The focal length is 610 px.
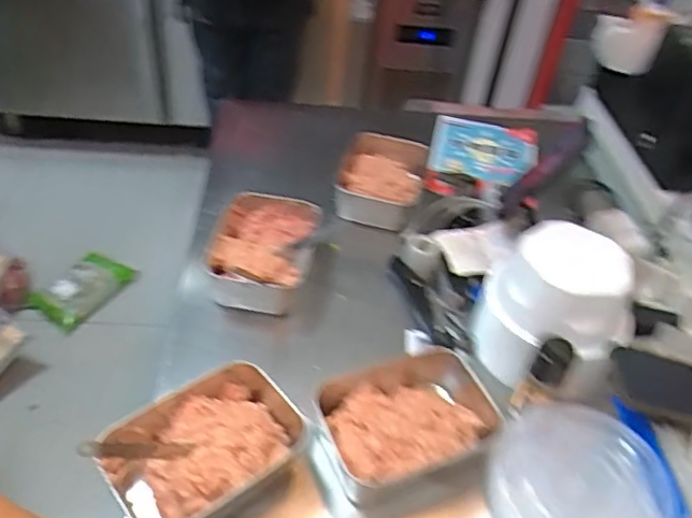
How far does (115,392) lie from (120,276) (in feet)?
1.289

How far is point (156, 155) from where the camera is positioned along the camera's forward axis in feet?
8.280

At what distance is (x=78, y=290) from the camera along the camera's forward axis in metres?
1.863

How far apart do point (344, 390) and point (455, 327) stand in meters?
0.198

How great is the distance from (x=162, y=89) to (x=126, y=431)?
2.020 metres

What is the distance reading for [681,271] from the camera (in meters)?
0.870

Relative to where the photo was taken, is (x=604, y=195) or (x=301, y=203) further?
(x=604, y=195)

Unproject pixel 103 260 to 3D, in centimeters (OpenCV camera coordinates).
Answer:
(-76.1, 0.5, 192.3)

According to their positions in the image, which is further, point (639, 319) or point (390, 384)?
point (639, 319)

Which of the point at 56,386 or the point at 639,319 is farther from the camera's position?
the point at 56,386

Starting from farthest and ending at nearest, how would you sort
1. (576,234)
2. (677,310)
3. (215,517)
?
(677,310) > (576,234) > (215,517)

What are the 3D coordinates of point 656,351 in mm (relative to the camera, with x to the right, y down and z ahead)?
(357, 107, 704)

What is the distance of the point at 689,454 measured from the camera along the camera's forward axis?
2.060 ft

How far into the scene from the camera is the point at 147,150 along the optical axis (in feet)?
8.433

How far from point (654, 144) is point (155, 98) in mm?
1915

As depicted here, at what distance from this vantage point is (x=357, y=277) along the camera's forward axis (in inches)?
35.00

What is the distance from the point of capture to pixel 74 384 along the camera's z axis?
1.688m

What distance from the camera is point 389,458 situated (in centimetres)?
61.5

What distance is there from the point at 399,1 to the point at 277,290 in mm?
2098

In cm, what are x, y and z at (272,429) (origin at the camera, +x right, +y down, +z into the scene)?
(-7.5, 17.4, 62.6)

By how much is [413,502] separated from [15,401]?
131.8 cm

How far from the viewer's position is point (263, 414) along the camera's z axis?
648 millimetres

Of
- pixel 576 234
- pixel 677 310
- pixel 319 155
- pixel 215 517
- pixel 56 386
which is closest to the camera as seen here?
pixel 215 517
